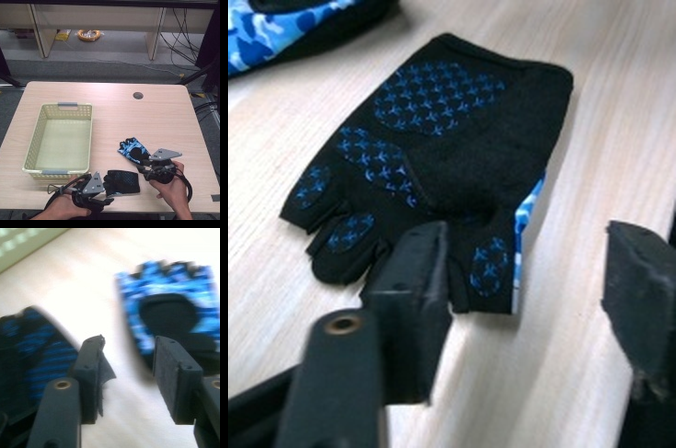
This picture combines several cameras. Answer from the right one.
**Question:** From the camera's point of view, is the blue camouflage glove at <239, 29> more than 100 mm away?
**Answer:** Yep

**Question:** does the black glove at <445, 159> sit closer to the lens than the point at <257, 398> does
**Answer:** Nope

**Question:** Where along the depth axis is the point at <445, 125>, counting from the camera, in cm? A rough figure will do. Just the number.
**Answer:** 16

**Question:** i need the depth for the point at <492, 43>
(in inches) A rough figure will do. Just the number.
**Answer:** 8

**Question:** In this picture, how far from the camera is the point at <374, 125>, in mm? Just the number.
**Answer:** 164

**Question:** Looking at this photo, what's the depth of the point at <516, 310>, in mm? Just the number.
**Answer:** 126

